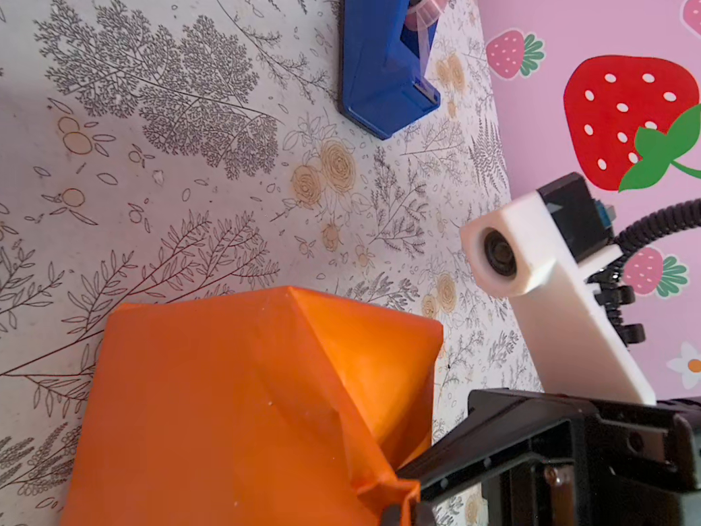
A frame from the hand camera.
Input: Need depth of the blue tape dispenser at (x=385, y=25) from the camera.
[1] 553 millimeters
[2] 351 millimeters
Output: [2] 351 millimeters
Input: From the camera's viewpoint, is the paper at (x=229, y=458) closer in than the surface at (x=49, y=233)?
[1] Yes
[2] No
Output: [1] Yes
Input: Checking: how far is the surface at (x=617, y=285) from my camera right now?
[1] 360 millimeters
[2] 182 millimeters
Output: [2] 182 millimeters
Input: how far is the surface at (x=474, y=258) from the paper at (x=229, y=458) in real life
[1] 55 millimeters
[2] 78 millimeters
[3] 110 millimeters
[4] 38 millimeters
Output: [3] 110 millimeters
Input: How far is the surface at (x=662, y=375) to the blue tape dispenser at (x=385, y=25)?
[1] 601 millimeters
[2] 1602 millimeters
[3] 981 millimeters
Output: [1] 601 millimeters
Input: The surface at (x=273, y=521) vs the surface at (x=474, y=258): is the first one farther from the camera?
[1] No
[2] Yes
Output: [1] No
Input: Tell me how far into the scene the surface at (x=57, y=452) sits, measured from the camera.
[1] 206 millimeters
[2] 126 millimeters
Output: [1] 206 millimeters
